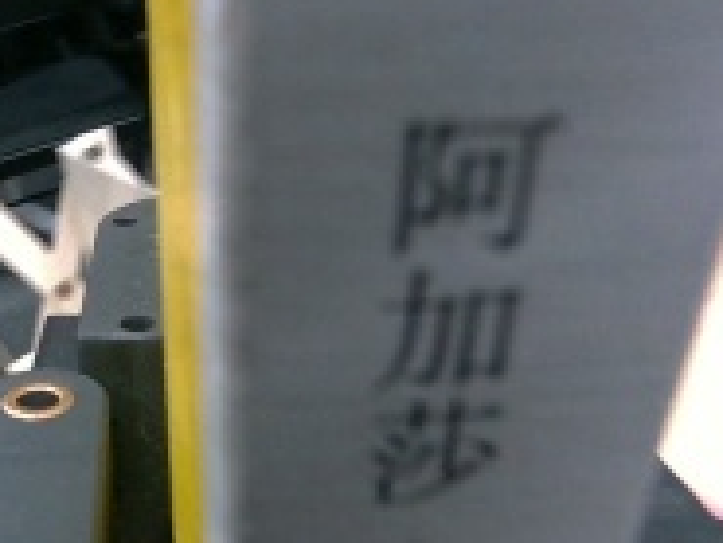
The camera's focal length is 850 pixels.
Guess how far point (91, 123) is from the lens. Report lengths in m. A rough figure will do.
around 1.48 m

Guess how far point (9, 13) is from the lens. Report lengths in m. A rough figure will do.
around 1.30 m

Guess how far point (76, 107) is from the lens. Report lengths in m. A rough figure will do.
around 1.54 m

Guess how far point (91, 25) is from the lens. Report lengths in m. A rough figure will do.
around 1.83 m

